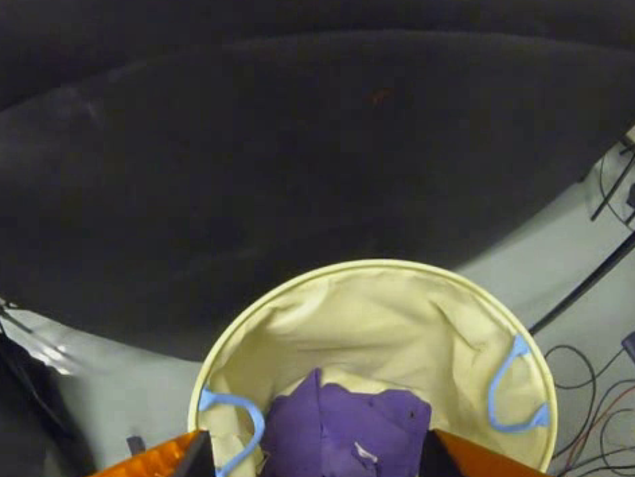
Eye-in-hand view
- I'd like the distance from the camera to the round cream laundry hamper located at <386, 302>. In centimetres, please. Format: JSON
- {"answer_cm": 51.0}
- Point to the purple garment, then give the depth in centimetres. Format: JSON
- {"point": [339, 445], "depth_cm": 59.0}
